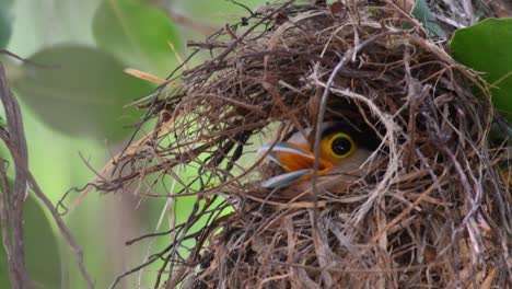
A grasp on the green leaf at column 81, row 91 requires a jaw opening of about 3.8 cm.
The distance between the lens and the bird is 39.1 cm.
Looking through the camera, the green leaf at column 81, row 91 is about 44.6 cm away.
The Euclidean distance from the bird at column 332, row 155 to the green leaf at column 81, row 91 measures 9.7 cm.
